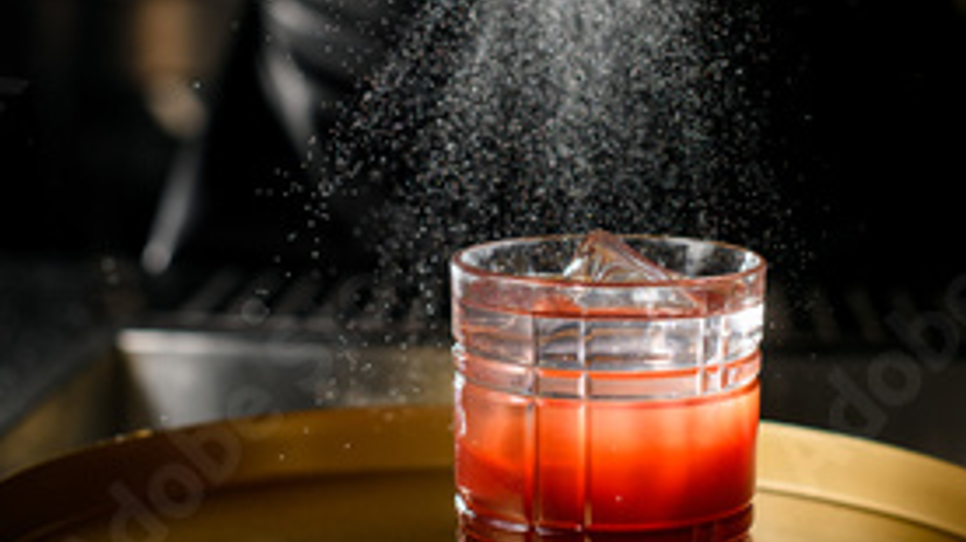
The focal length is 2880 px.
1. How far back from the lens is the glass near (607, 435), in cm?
Somewhere near 66.8 cm.
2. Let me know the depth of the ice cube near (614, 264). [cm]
That's 69.9 cm.
